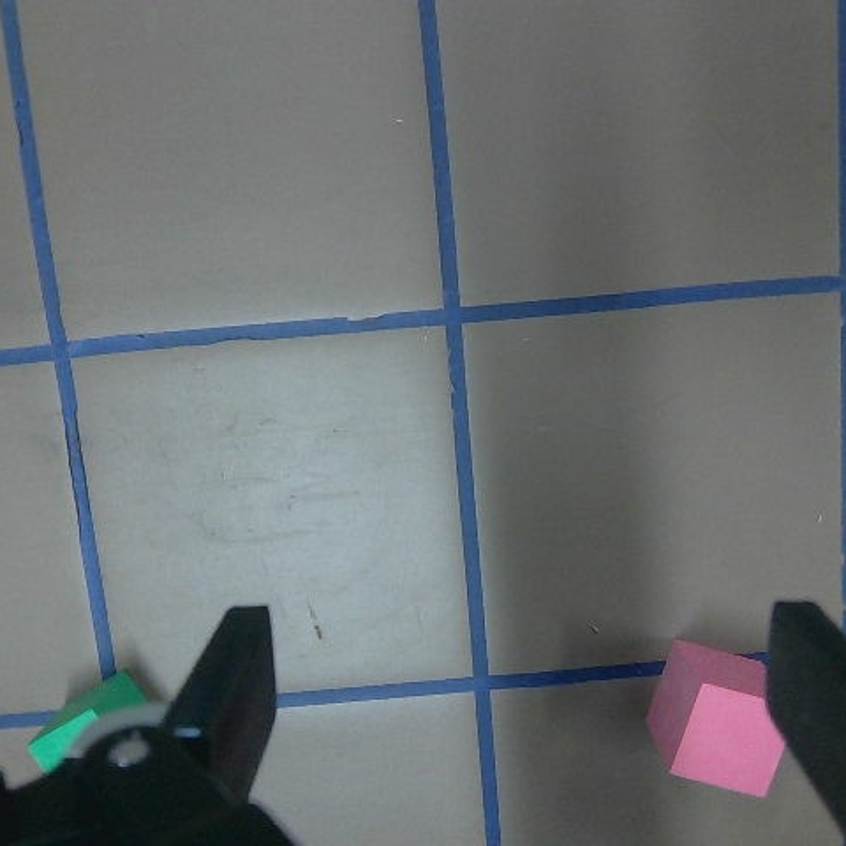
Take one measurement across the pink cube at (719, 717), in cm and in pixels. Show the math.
Physical span: about 8.0 cm
Endpoints: (702, 782), (736, 656)
Apparent span = sqrt((736 - 702)^2 + (782 - 656)^2) = 131 px
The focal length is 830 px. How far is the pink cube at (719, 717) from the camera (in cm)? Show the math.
Distance = focal length * physical span / apparent span = 830 * 8.0 / 131 = 50.7 cm
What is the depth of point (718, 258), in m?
0.50
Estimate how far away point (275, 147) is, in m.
0.49
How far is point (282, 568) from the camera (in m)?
0.53
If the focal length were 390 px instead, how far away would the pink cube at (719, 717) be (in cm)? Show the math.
Distance = focal length * physical span / apparent span = 390 * 8.0 / 131 = 23.8 cm
